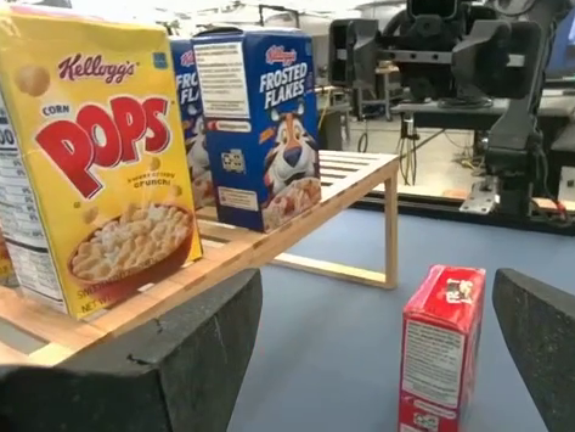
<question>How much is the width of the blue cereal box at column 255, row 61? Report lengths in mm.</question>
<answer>I'd estimate 77 mm.</answer>
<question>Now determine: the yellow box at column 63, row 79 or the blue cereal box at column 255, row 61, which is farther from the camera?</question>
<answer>That's the blue cereal box.</answer>
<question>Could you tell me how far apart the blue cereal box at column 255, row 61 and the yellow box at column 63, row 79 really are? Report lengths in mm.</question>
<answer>approx 98 mm</answer>
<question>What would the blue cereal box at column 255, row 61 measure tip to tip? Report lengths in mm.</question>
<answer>I'd say 119 mm.</answer>
